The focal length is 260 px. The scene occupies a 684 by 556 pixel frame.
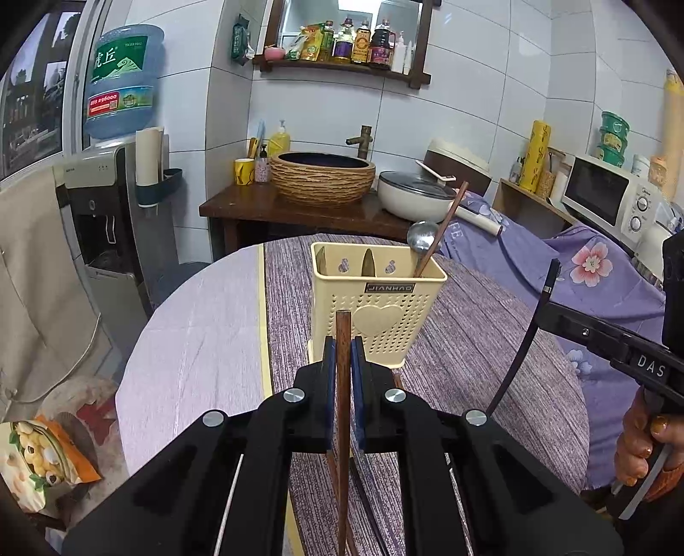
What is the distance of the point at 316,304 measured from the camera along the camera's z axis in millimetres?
270

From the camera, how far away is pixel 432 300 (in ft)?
0.932

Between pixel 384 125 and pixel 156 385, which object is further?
pixel 384 125

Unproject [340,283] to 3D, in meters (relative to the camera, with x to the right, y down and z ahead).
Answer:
(-0.001, 0.007, 0.249)

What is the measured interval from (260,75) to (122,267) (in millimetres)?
985

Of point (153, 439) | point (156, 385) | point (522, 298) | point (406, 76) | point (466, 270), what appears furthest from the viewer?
point (406, 76)

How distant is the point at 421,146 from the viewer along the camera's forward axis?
1.087 m

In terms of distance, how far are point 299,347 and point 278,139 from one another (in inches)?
38.63

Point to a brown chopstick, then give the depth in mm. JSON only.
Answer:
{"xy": [342, 411], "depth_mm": 123}

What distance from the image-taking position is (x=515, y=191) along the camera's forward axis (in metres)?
1.135

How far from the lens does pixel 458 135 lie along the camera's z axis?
104.2cm

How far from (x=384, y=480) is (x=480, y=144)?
1.368 meters

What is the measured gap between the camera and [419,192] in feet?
2.505

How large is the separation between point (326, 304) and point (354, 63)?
1.066 meters

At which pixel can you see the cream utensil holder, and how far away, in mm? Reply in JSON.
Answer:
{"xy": [385, 317], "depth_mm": 285}

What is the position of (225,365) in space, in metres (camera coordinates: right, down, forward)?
(-0.154, 0.118, 0.312)

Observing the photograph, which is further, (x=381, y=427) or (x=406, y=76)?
(x=406, y=76)

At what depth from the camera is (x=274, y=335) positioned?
0.372 m

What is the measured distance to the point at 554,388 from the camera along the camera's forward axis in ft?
1.040
